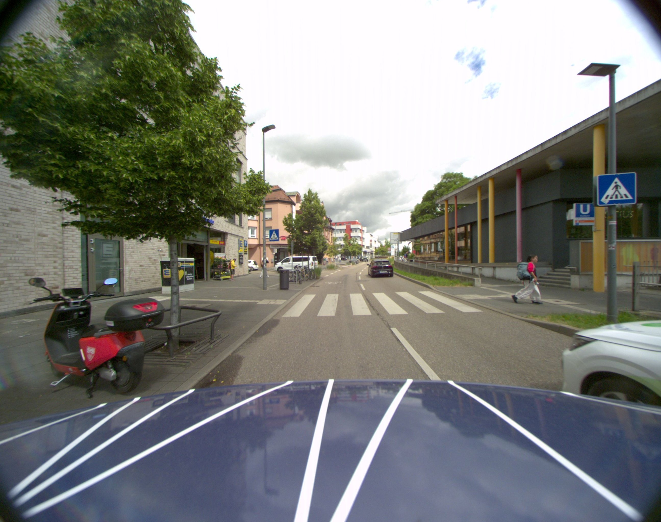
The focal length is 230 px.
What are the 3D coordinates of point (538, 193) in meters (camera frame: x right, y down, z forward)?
(10.88, -3.67, 12.19)

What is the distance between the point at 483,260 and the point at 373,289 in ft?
32.4

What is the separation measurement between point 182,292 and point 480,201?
18.7 metres

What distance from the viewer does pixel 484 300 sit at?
8.61 metres

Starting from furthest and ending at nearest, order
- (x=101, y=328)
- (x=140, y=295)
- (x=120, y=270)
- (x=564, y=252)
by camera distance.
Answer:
(x=564, y=252) > (x=140, y=295) > (x=120, y=270) > (x=101, y=328)

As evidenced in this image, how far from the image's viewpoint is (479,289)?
10798 mm

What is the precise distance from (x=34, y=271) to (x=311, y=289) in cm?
991

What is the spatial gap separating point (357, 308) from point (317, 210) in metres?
11.7

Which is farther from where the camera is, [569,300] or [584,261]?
[584,261]

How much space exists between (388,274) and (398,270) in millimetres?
8223

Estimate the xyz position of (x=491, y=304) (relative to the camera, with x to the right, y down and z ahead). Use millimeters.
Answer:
(5427, 1373, 7882)

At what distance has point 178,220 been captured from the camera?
11.3 feet

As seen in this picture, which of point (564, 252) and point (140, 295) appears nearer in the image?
point (140, 295)

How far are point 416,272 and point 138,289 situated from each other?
17.4 m

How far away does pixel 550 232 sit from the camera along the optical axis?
1169 centimetres

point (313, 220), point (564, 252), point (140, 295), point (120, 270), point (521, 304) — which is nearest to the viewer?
point (521, 304)

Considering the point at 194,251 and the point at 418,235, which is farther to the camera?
the point at 418,235

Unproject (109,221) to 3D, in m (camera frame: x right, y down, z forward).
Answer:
(-3.22, -0.61, 3.37)

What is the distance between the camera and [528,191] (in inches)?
502

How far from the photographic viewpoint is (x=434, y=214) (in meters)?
52.5

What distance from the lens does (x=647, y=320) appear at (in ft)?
16.7

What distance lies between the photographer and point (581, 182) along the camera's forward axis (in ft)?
36.3

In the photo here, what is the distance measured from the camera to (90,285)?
7.85m
